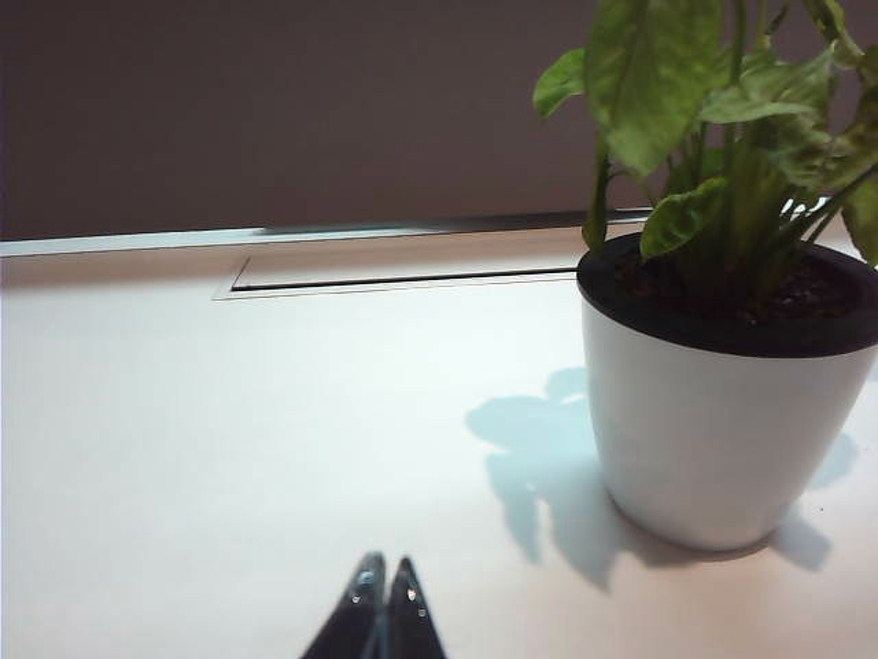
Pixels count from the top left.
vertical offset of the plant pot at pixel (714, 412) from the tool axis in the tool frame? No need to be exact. In the end effector's frame, the vertical correction needed to align with the plant pot at pixel (714, 412) is 3 inches down.
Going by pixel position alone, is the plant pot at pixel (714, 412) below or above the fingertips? In the photo, the plant pot at pixel (714, 412) is above the fingertips.
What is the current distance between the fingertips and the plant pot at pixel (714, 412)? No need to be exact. Distance from the claw tips to the plant pot at pixel (714, 412) is estimated at 7 inches.
